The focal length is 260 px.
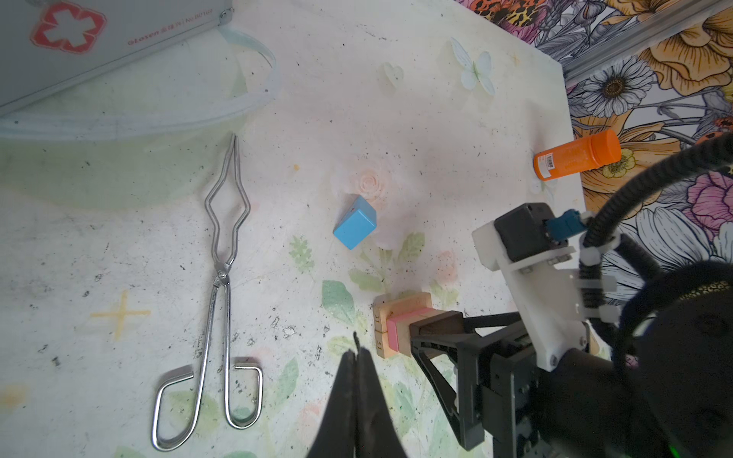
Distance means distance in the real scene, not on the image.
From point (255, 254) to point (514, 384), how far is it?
21.2 centimetres

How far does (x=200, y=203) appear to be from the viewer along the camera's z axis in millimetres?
222

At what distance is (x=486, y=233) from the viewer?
0.600 ft

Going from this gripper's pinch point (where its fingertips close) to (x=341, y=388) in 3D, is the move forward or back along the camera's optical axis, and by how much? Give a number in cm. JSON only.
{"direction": "back", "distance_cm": 2.0}

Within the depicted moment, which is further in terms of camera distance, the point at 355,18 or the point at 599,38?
the point at 599,38

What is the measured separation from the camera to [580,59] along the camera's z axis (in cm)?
62.6

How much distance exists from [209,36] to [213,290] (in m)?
0.221

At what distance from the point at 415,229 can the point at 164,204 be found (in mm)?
262

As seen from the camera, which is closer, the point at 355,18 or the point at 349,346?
the point at 349,346

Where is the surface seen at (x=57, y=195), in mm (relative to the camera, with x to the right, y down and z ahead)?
(-212, -16, 181)

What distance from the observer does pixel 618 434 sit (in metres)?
0.124

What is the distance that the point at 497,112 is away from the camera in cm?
45.7

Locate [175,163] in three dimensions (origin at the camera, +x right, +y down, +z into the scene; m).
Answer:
(-0.154, -0.045, 0.217)

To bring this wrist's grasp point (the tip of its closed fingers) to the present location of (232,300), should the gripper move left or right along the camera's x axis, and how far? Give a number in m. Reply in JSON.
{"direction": "left", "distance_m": 0.108}

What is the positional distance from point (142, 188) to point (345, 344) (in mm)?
222

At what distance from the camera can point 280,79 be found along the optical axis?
0.895ft

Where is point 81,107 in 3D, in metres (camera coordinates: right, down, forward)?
(-0.209, -0.080, 0.194)

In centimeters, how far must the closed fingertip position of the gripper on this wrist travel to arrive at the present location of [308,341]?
17.2

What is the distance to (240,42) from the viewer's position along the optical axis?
0.846 feet

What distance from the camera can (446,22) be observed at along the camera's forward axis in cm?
42.4

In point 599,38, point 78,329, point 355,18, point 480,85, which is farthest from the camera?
point 599,38

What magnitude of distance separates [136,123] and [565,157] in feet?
1.945

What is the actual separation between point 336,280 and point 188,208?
0.148 m

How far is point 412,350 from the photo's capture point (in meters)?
0.236

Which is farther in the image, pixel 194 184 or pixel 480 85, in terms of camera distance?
pixel 480 85

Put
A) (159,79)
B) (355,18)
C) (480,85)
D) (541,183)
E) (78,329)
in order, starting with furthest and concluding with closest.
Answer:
(541,183) > (480,85) > (355,18) > (159,79) > (78,329)

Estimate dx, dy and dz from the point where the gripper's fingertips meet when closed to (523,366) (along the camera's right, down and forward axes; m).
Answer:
(0.098, 0.029, 0.056)
